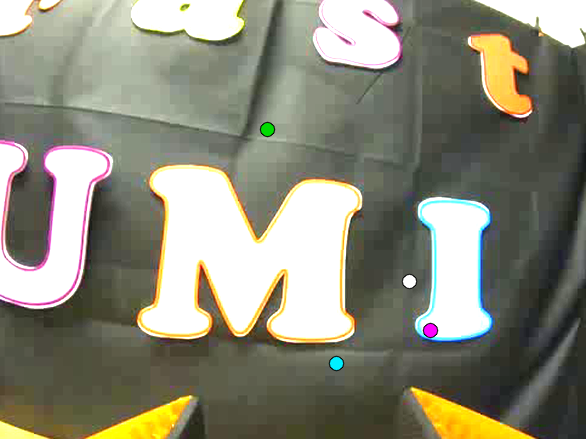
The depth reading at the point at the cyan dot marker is 585 millimetres.
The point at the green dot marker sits 628 millimetres from the camera.
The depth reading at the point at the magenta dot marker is 607 millimetres.
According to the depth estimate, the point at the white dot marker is 618 millimetres from the camera.
